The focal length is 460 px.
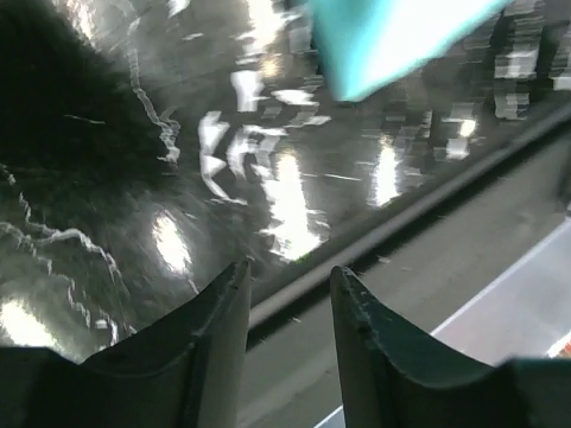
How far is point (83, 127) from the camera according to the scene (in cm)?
13.0

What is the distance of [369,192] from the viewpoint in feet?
0.743

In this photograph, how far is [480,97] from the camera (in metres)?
0.243

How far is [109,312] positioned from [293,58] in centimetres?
11.2

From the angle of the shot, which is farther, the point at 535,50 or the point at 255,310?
the point at 535,50

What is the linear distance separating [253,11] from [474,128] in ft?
0.531

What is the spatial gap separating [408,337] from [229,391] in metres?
0.055

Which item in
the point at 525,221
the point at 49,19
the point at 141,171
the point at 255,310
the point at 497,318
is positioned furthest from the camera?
the point at 497,318

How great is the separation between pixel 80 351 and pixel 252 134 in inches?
3.96

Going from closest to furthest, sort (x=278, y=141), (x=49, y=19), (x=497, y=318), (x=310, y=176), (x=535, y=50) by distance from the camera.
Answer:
(x=49, y=19) → (x=278, y=141) → (x=310, y=176) → (x=535, y=50) → (x=497, y=318)

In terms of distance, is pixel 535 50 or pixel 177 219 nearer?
pixel 177 219

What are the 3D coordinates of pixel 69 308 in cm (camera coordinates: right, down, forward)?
(-7.3, 3.2, 15.7)

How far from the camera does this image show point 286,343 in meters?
0.247

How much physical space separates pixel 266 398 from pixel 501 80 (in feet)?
0.720

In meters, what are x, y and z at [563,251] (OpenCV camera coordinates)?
(0.296, 0.040, 0.482)

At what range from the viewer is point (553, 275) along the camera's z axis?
510mm

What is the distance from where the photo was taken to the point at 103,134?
5.28 inches

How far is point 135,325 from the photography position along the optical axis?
0.179 metres

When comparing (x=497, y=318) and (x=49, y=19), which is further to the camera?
(x=497, y=318)

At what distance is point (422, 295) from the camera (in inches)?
12.50

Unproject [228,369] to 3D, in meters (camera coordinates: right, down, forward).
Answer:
(-0.014, 0.039, 0.116)

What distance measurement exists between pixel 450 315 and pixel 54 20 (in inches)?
13.65

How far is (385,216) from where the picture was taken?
248 millimetres
